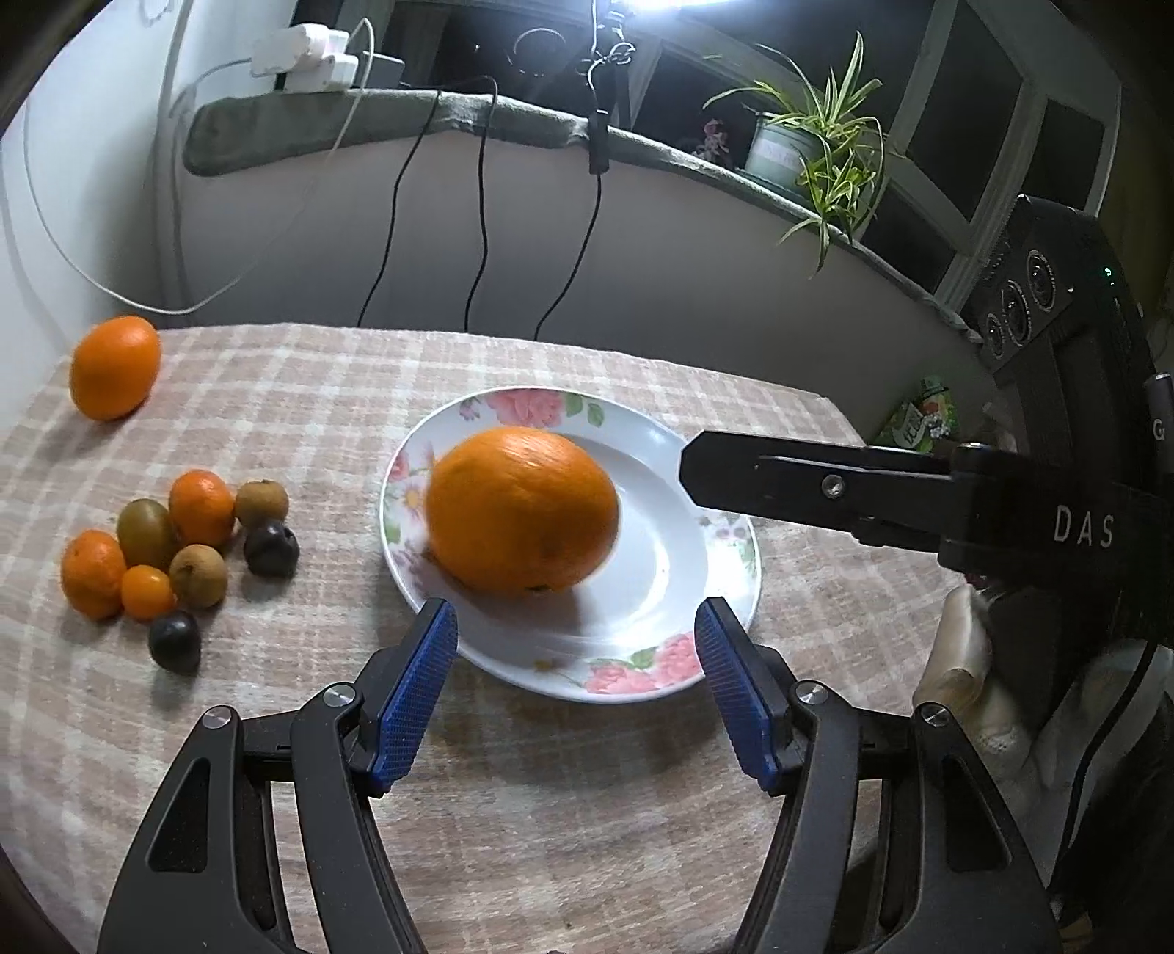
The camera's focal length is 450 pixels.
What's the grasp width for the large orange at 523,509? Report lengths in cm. 7.0 cm
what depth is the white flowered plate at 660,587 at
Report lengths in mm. 214 mm
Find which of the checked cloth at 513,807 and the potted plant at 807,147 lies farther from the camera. The potted plant
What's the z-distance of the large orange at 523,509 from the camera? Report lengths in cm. 14.3 cm
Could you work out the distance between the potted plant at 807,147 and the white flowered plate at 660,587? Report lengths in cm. 55.4 cm
